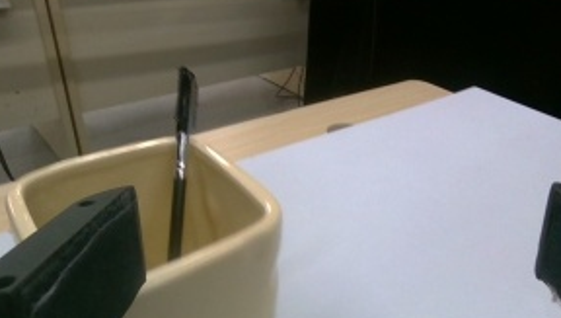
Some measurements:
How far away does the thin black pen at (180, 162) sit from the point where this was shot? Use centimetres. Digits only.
19.7
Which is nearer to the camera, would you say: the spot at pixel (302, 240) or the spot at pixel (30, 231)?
spot at pixel (30, 231)
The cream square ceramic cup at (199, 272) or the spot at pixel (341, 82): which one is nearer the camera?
cream square ceramic cup at (199, 272)
